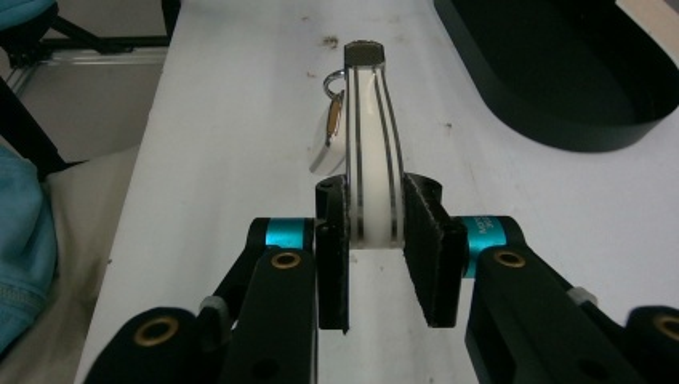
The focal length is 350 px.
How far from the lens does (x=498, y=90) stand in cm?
28.6

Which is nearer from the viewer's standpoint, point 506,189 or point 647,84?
point 506,189

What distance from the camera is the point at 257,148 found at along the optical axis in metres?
0.28

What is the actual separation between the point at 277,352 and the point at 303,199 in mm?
214

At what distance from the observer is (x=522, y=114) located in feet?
0.91

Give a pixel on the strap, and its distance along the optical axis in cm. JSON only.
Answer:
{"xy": [372, 144], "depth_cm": 9.4}

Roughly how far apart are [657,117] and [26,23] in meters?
0.63

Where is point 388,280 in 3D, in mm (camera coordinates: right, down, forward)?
(31, 57, 222)

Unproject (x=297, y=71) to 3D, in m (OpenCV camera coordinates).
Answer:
(-0.041, -0.117, 0.337)

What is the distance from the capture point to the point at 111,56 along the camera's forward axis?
134.0 centimetres

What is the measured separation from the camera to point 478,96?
315 millimetres

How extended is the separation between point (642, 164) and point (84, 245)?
0.56 meters

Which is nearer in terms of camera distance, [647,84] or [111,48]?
[647,84]

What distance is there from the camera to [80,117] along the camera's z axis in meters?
1.17

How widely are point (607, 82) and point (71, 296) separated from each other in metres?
0.58

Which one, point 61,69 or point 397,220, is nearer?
point 397,220

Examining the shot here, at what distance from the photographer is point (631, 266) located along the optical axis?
0.736ft

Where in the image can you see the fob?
(330, 140)

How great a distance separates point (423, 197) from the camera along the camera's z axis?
3.14 inches
